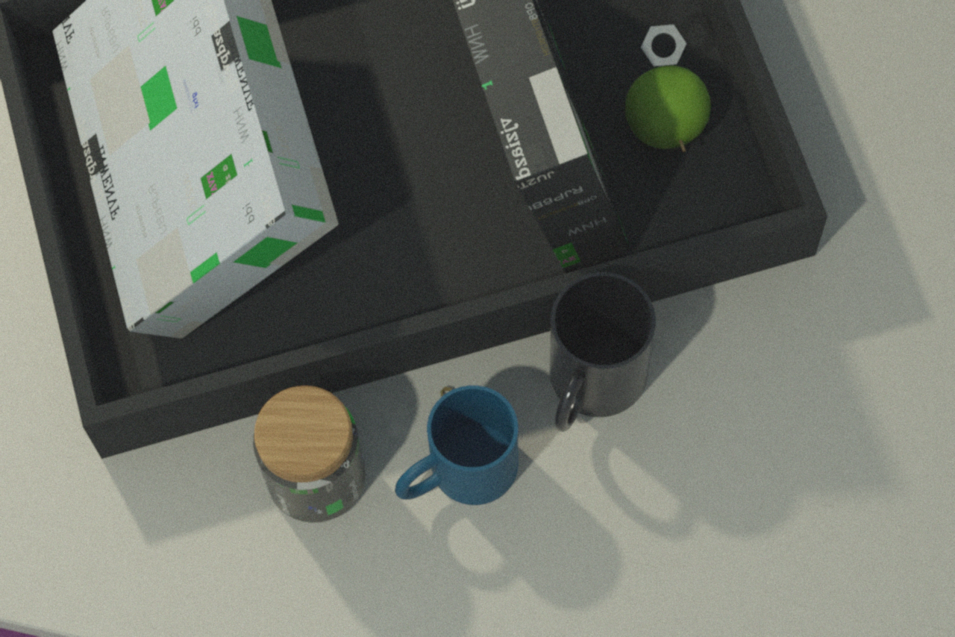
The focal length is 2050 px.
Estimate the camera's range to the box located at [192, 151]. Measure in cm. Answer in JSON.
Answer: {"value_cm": 159}
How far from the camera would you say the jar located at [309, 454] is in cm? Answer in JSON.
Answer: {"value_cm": 151}
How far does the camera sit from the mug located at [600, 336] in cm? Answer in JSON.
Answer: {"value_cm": 165}
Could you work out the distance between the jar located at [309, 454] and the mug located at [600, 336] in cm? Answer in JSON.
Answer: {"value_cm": 28}
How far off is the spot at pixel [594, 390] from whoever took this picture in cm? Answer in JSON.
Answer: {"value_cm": 158}
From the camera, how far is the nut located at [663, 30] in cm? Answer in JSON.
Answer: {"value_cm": 168}
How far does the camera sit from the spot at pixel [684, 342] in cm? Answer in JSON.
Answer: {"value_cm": 165}
